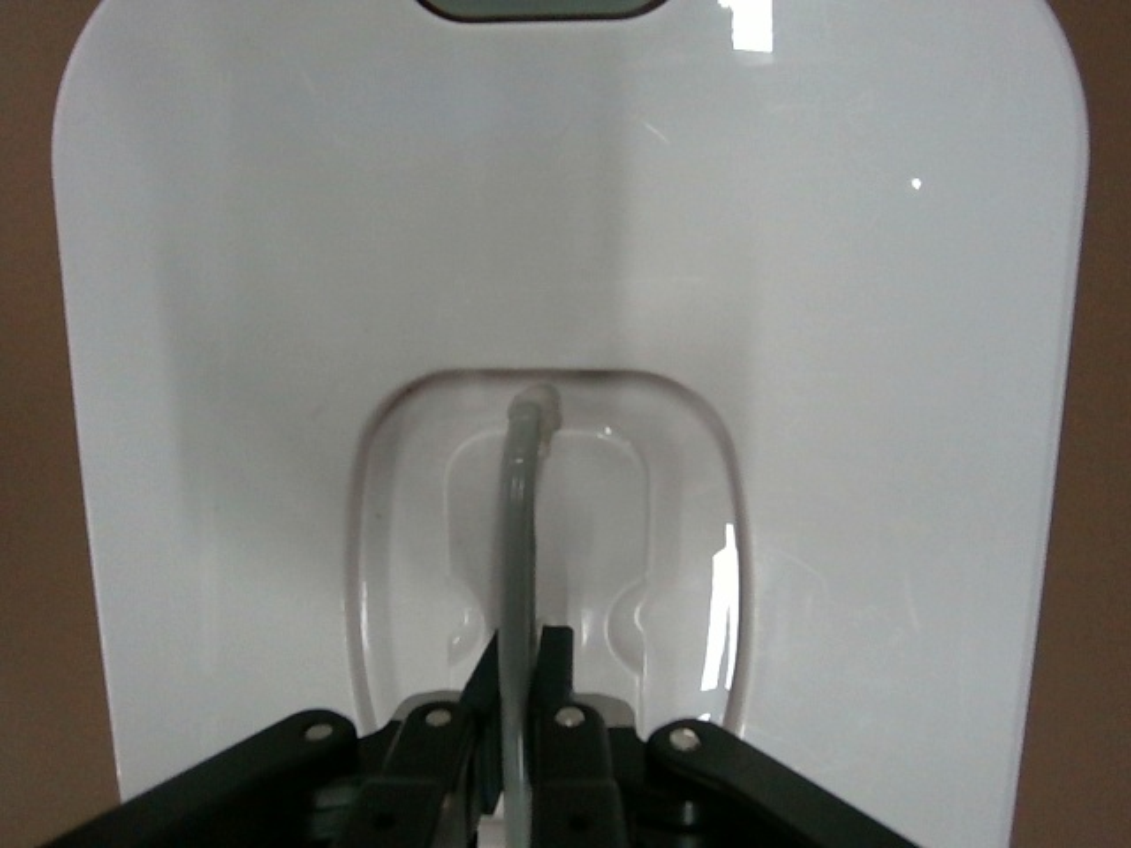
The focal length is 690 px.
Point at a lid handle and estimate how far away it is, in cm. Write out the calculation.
Position in the image: (518, 530)
Edge pixels: (505, 806), (532, 388)
Apparent size = √((532 − 505)² + (806 − 388)²) = 419 px
Physical size ≈ 9.1 cm
Distance from the camera = focal length × physical size ÷ apparent size = 690 × 9.1 ÷ 419 = 15.0 cm
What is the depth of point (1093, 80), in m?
0.177
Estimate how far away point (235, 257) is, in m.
0.164
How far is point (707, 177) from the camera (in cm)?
15.3
